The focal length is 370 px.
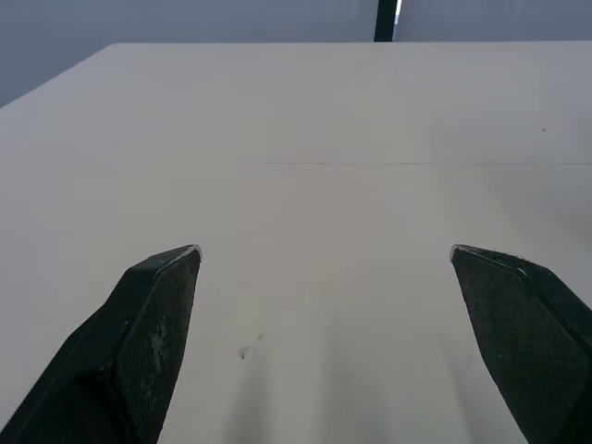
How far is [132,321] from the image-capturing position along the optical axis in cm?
6.2

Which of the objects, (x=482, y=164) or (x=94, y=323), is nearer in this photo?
(x=94, y=323)

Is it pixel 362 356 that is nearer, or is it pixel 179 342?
pixel 179 342

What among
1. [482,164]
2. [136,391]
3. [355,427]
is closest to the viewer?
[136,391]

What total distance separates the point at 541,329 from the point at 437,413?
77mm

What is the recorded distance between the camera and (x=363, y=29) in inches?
33.66

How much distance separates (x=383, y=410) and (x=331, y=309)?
0.158 feet

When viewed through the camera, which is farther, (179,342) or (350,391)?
(350,391)

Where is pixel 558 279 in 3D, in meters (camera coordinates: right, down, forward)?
(0.053, 0.011, 0.071)

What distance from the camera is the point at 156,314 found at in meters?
0.070

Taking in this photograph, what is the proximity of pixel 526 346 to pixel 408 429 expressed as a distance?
0.073 m

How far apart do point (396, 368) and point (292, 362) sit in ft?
0.136

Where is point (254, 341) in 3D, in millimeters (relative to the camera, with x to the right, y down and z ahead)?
(-17, 51, 157)

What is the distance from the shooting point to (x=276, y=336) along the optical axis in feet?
0.522

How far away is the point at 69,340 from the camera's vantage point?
0.197 feet

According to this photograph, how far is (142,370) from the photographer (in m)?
0.064

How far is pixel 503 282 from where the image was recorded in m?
0.078

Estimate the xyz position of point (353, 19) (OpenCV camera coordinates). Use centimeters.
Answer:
(14.1, -47.8, 84.6)

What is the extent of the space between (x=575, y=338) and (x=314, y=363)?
0.105 metres

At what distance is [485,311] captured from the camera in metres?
0.085

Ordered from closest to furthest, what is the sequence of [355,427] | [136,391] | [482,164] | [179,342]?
[136,391] < [179,342] < [355,427] < [482,164]

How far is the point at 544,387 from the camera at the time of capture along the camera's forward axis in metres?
0.065
